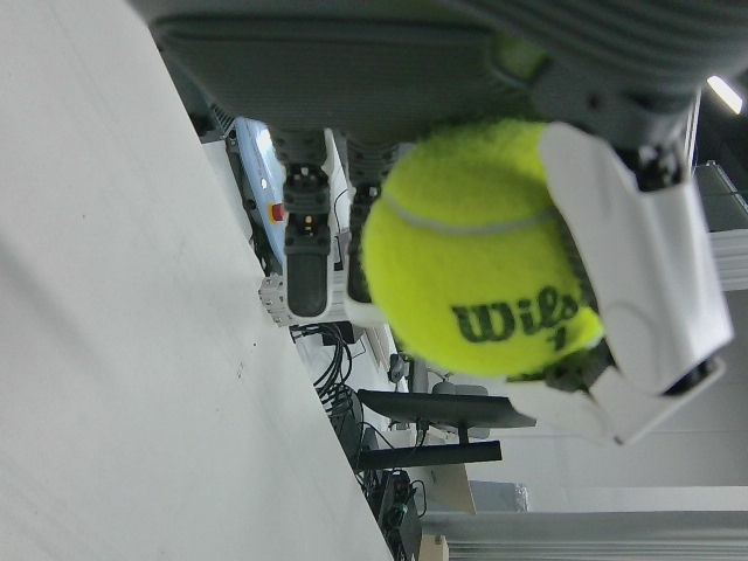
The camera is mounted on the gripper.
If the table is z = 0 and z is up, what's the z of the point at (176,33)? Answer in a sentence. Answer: It's 27.2 centimetres up.
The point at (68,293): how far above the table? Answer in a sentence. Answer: Its height is 0.0 centimetres.
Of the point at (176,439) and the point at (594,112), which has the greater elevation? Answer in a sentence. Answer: The point at (594,112) is higher.
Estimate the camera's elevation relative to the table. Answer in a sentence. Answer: It's 32.1 centimetres up.
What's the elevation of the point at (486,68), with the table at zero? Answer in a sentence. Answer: Its height is 32.0 centimetres.
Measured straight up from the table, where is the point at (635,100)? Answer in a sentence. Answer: Its height is 33.9 centimetres.
